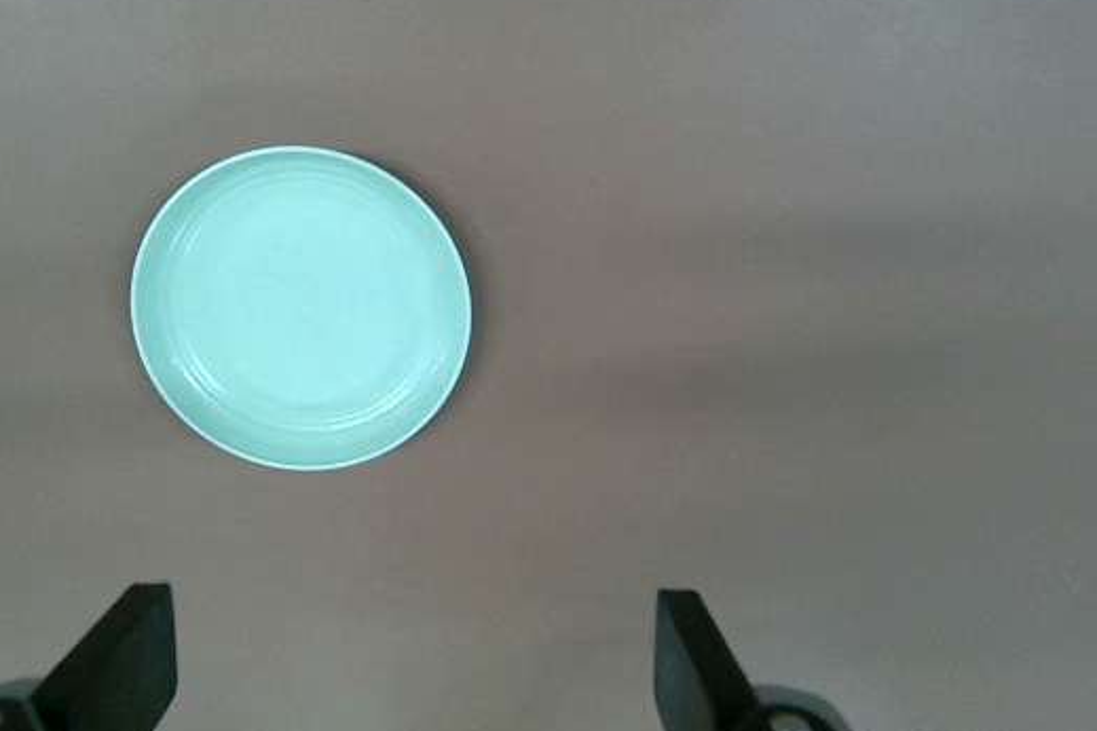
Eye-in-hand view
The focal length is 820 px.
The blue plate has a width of 8 in.
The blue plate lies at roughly 20 in from the camera.
